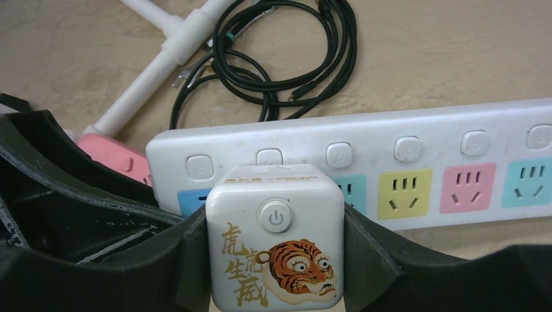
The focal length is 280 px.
| d_depth(point column 212, row 59, point column 367, row 292) | 0.244 metres |
| point column 214, row 270 depth (from camera) | 0.111 metres |
| point column 421, row 296 camera depth | 0.060 metres |
| relative depth point column 269, row 52 wrt point column 0, row 183 | 0.219 metres |
| lens-to-point column 260, row 160 distance | 0.165 metres |
